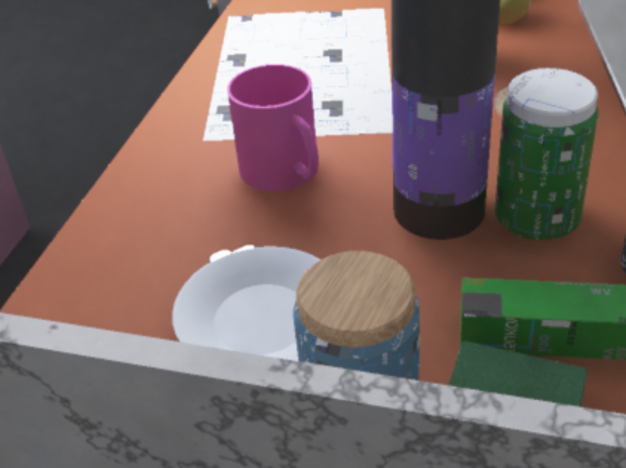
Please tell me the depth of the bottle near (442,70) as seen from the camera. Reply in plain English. 68.5 centimetres or so.
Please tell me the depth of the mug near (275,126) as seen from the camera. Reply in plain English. 82.4 centimetres or so.
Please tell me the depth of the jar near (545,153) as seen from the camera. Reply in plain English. 72.3 centimetres or so.
